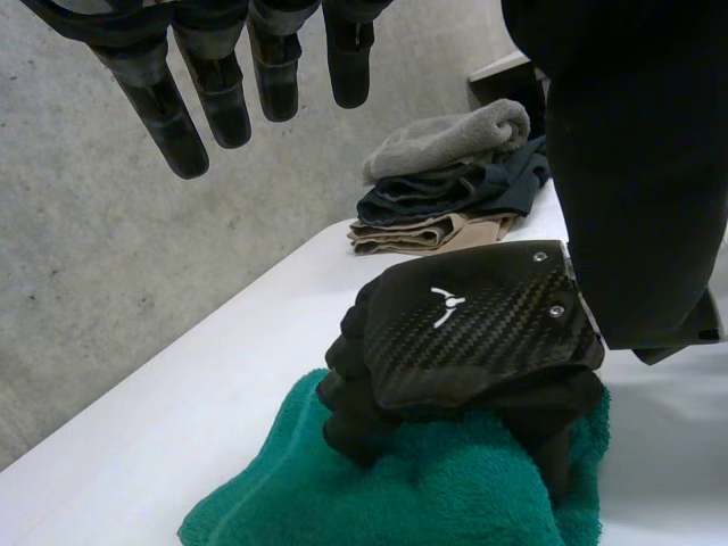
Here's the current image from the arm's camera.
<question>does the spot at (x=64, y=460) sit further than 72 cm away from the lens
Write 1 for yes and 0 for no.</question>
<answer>0</answer>
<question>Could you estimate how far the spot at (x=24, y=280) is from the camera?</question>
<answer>53.2 cm, roughly.</answer>
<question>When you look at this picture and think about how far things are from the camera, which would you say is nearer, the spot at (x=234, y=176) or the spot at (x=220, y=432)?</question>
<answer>Going with the spot at (x=220, y=432).</answer>
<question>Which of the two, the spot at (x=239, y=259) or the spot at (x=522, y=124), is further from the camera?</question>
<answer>That would be the spot at (x=239, y=259).</answer>
